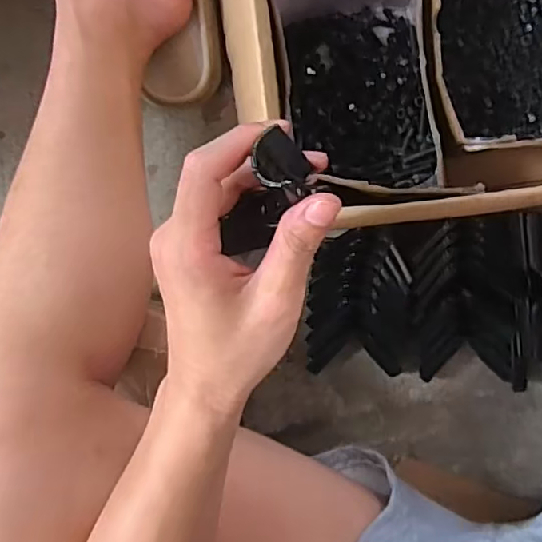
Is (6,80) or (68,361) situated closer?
(68,361)

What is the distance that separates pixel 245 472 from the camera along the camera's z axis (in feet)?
1.287

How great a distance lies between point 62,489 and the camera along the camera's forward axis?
0.346m

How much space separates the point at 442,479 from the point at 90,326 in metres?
0.376

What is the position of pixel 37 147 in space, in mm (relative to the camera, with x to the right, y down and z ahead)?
(-180, -96, 414)

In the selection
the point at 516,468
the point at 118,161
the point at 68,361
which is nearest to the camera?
the point at 68,361

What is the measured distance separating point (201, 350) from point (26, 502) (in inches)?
6.27

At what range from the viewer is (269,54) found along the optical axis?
0.405 meters

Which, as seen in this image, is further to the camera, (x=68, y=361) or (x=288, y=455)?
(x=288, y=455)

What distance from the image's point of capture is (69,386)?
0.369m

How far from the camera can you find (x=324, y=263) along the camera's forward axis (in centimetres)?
48.1

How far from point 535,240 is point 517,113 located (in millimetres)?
115

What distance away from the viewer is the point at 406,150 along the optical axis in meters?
0.486

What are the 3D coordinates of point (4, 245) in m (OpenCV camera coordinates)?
(-0.193, -0.020, 0.397)

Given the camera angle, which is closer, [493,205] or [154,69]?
[493,205]

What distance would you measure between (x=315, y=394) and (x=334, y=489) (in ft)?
0.412

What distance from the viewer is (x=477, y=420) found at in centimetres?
55.1

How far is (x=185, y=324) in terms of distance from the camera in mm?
275

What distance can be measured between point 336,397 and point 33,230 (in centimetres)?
32.4

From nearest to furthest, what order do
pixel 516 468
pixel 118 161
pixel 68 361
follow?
pixel 68 361, pixel 118 161, pixel 516 468

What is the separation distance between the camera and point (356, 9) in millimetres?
496

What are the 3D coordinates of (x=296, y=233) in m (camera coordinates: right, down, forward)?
(0.012, -0.018, 0.254)

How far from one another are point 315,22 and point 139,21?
0.165m
